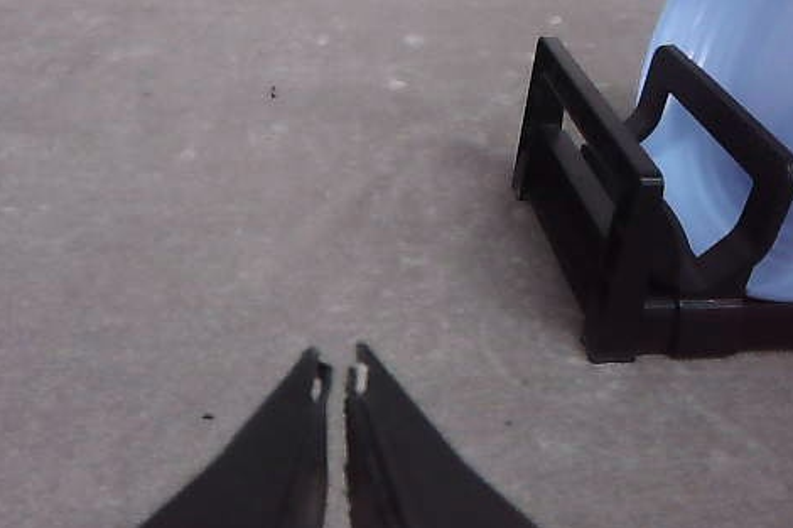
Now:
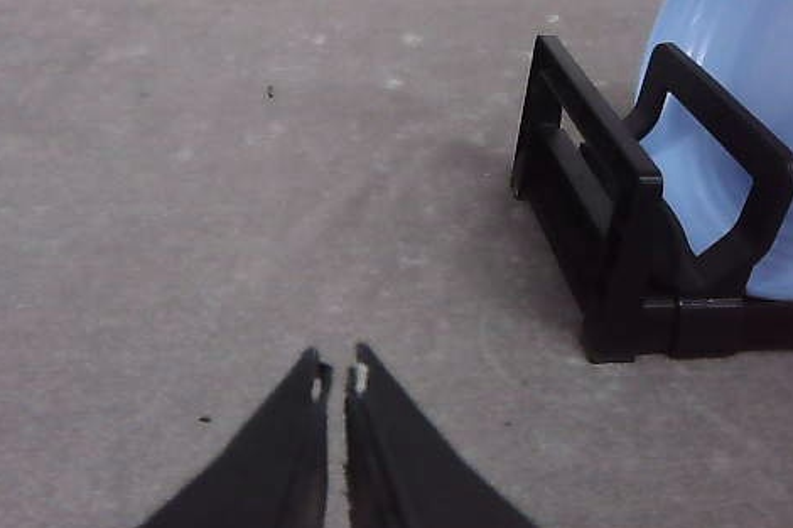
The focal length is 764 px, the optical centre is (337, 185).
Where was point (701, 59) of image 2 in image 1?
[702, 61]
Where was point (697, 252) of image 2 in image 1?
[698, 253]
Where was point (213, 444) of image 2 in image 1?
[215, 442]
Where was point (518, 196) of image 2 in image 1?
[520, 197]
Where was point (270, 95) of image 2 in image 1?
[273, 95]
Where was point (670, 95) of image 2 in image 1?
[671, 96]
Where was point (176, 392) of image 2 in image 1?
[179, 390]
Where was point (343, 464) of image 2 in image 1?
on the gripper
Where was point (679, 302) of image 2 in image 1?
[679, 303]
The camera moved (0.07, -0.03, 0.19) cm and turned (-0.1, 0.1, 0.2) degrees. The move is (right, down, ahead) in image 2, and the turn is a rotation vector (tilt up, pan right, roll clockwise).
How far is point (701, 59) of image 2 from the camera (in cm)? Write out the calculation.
Match in image 1: (702, 61)
Lens distortion: small
Corrected for the turn = (702, 61) rotated by (0.1, -0.1, -0.2) degrees = (700, 58)
Shift in x = 700 - 701 = -1 px, too small to triangulate
Depth ≈ 35.8 cm
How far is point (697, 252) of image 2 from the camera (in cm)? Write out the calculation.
Match in image 1: (698, 253)
Lens distortion: small
Corrected for the turn = (698, 253) rotated by (0.1, -0.1, -0.2) degrees = (697, 250)
Shift in y = 250 - 252 = -2 px, too small to triangulate
Depth ≈ 29.7 cm
